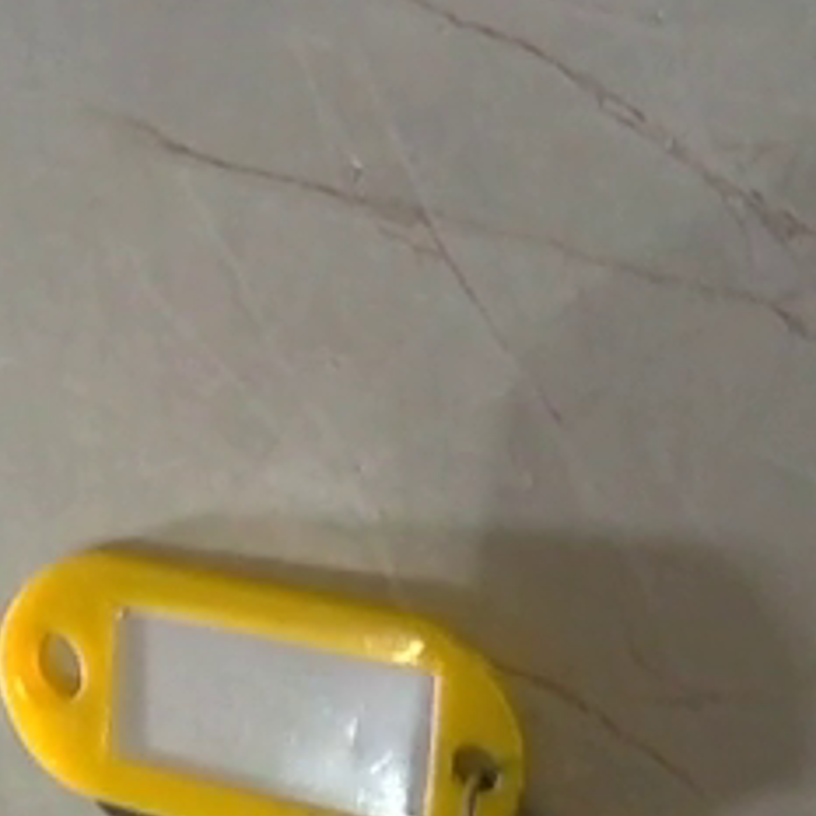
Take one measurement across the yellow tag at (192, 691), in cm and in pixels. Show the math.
Actual size ≈ 4.8 cm
Edges: (3, 639), (519, 783)
Size in the image = √((519 - 3)² + (783 - 639)²) = 536 px
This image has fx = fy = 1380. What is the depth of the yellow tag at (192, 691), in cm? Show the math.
Depth = focal length × actual size / size in the image = 1380 × 4.8 / 536 = 12.4 cm
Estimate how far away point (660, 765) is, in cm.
10.7
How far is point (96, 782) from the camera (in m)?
0.12
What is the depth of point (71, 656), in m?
0.12
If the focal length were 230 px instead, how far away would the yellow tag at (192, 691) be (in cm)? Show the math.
Depth = focal length × actual size / size in the image = 230 × 4.8 / 536 = 2.1 cm
